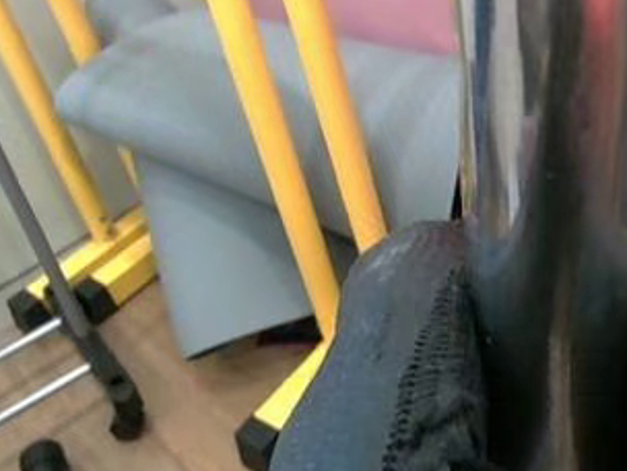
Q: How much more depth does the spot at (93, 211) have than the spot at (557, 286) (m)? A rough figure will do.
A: Estimated 1.31 metres.
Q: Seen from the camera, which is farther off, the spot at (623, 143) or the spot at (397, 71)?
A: The spot at (397, 71) is the farther one.
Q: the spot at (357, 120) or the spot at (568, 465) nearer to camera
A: I'd say the spot at (568, 465).
